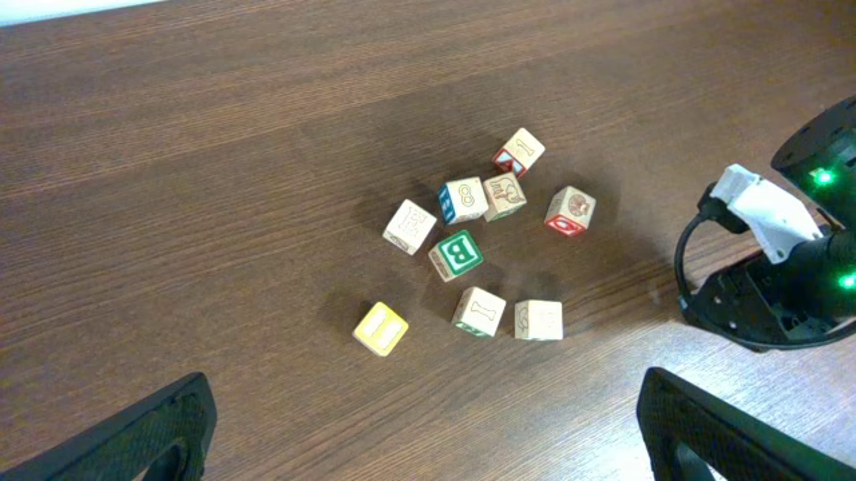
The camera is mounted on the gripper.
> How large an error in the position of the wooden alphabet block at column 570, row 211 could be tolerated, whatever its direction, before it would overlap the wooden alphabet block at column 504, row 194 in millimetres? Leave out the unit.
33
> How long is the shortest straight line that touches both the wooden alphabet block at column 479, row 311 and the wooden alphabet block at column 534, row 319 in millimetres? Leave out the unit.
18
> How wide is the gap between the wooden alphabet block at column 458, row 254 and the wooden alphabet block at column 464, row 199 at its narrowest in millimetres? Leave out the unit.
12
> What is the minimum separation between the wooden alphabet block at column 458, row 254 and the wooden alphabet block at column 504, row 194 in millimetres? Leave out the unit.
33
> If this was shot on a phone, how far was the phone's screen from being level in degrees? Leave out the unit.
20
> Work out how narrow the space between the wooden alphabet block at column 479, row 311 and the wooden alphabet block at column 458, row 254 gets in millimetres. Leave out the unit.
12
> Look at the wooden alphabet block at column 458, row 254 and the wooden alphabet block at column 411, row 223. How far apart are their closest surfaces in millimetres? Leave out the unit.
11
